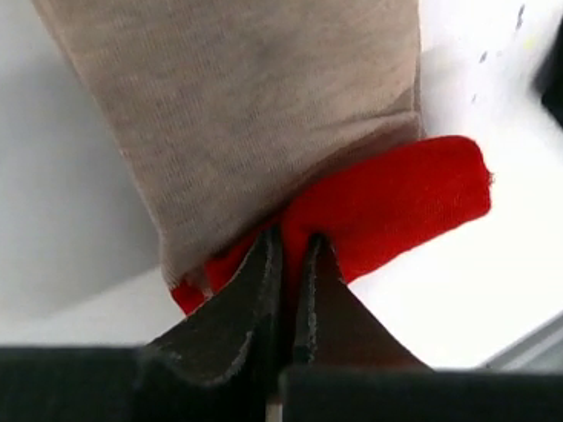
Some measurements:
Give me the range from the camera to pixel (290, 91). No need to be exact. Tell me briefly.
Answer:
Pixel (290, 91) appears at a camera distance of 14 cm.
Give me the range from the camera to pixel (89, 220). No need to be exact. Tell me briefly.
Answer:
Pixel (89, 220) appears at a camera distance of 14 cm.
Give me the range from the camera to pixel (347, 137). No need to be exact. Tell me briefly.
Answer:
Pixel (347, 137) appears at a camera distance of 15 cm.
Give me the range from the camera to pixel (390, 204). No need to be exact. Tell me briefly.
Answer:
Pixel (390, 204) appears at a camera distance of 14 cm.
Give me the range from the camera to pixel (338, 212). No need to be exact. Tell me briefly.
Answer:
Pixel (338, 212) appears at a camera distance of 14 cm.
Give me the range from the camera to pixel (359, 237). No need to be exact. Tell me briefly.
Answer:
Pixel (359, 237) appears at a camera distance of 15 cm.
